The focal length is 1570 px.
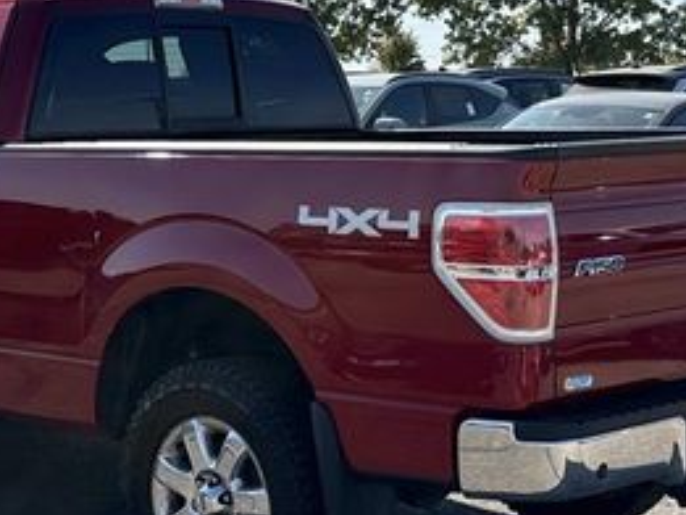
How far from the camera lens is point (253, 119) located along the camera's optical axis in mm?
6149

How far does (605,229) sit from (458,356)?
0.52 metres

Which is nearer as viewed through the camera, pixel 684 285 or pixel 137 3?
pixel 684 285

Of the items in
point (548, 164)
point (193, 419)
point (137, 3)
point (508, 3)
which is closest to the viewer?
point (548, 164)

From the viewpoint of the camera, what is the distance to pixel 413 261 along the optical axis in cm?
409

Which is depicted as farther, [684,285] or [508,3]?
[508,3]

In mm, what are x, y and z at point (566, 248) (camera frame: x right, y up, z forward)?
(570, 25, 4032)

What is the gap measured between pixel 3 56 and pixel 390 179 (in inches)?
73.7

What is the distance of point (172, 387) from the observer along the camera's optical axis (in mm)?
4748

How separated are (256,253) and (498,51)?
35888 millimetres

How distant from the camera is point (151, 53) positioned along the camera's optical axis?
19.0 feet

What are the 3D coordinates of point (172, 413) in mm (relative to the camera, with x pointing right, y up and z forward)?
(-517, -472, 4740)

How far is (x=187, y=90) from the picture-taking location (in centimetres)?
592

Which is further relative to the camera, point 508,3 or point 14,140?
point 508,3

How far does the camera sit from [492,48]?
39.7 m

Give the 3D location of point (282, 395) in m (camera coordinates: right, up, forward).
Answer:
(-0.18, -0.40, 4.56)

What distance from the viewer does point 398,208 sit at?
4.11 metres

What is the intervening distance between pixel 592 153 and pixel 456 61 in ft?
120

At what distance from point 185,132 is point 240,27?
58cm

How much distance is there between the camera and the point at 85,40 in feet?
18.3

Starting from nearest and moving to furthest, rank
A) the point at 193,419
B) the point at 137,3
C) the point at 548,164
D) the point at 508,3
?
the point at 548,164 → the point at 193,419 → the point at 137,3 → the point at 508,3

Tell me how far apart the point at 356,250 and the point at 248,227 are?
0.41 meters

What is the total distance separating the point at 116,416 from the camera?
5088 mm
